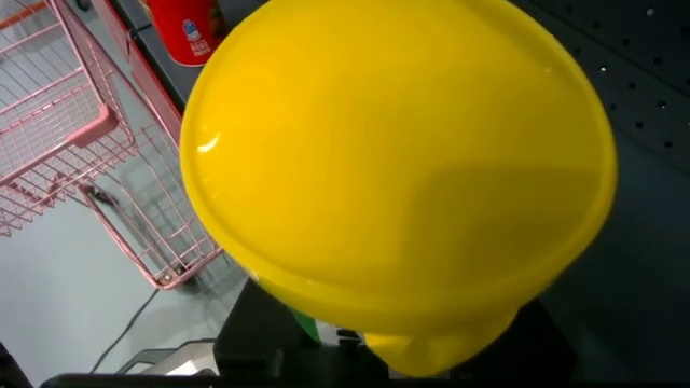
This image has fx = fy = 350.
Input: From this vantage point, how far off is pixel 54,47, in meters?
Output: Around 1.826 meters
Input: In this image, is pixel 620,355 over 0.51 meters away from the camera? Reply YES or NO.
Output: NO
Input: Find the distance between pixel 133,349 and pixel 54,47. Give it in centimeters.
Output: Around 162.6 centimeters
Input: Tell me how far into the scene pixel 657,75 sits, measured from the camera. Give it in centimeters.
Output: Around 26.8 centimeters
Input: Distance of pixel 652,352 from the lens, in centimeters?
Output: Around 23.3 centimeters
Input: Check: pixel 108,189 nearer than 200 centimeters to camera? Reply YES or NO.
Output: YES
